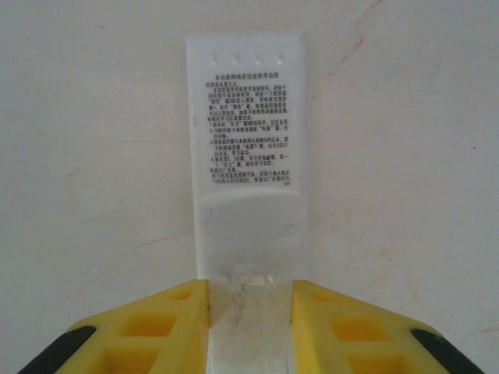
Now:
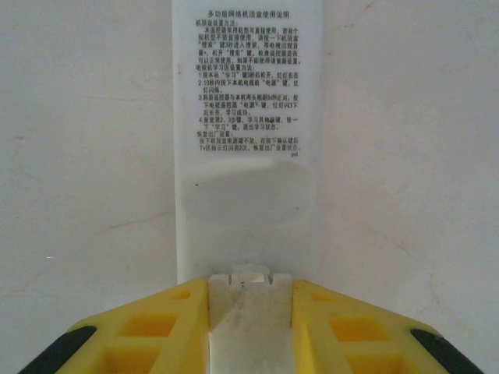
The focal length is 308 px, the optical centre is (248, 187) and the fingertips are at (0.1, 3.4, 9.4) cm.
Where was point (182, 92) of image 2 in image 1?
[197, 138]
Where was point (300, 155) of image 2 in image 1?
[292, 184]
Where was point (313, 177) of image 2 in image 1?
[302, 200]
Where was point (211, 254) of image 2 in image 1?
[223, 264]
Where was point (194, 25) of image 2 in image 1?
[205, 87]
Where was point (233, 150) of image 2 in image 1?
[238, 182]
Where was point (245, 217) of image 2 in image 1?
[250, 234]
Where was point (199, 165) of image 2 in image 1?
[212, 194]
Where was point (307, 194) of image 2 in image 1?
[298, 214]
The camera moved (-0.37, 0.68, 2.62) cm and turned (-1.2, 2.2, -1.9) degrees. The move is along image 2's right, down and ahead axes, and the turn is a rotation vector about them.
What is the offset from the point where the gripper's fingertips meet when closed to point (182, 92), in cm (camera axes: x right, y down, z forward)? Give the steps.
In image 1: (197, 138)
Lens distortion: small
Corrected for the turn = (197, 138) rotated by (1.2, -2.2, 1.9) degrees = (186, 129)
Parallax in y = 129 - 92 = 37 px
Pixels from centre = 129 - 187 = -58 px
Depth = (focal length * move down - pixels from centre * move ahead) / parallax = (308 * 0.68 - (-58) * 2.62) / 37 = (209.44 - (-151.96)) / 37 = 361.4 / 37 = 9.8 cm
Right of the camera = (x - centre x) * depth / focal length = (182 - 248) * 9.8 / 308 = -2.1 cm
Down from the camera = (y - centre y) * depth / focal length = (92 - 187) * 9.8 / 308 = -3.0 cm
From the fingertips = (right, down, depth) - fingertips = (-2.1, -3.0, 9.8) - (0.1, 3.4, 9.4) = (-2.2, -6.4, 0.4) cm
Between the fingers? no
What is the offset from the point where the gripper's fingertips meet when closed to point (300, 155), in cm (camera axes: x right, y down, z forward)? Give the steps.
In image 1: (292, 184)
Lens distortion: small
Corrected for the turn = (292, 184) rotated by (1.2, -2.2, 1.9) degrees = (280, 179)
Parallax in y = 179 - 155 = 24 px
Pixels from centre = 179 - 187 = -8 px
Depth = (focal length * move down - pixels from centre * move ahead) / parallax = (308 * 0.68 - (-8) * 2.62) / 24 = (209.44 - (-20.96)) / 24 = 230.4 / 24 = 9.6 cm
Right of the camera = (x - centre x) * depth / focal length = (300 - 248) * 9.6 / 308 = 1.6 cm
Down from the camera = (y - centre y) * depth / focal length = (155 - 187) * 9.6 / 308 = -1.0 cm
From the fingertips = (right, down, depth) - fingertips = (1.6, -1.0, 9.6) - (0.1, 3.4, 9.4) = (1.5, -4.4, 0.2) cm
Between the fingers? no
